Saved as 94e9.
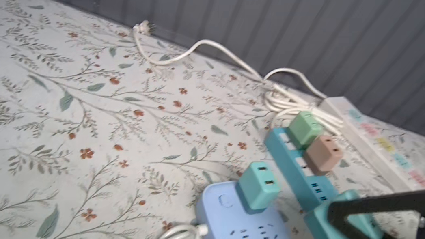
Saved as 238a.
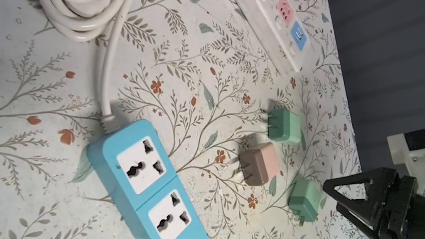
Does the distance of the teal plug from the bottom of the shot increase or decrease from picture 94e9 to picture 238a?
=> increase
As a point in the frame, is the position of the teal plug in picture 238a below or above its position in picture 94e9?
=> above
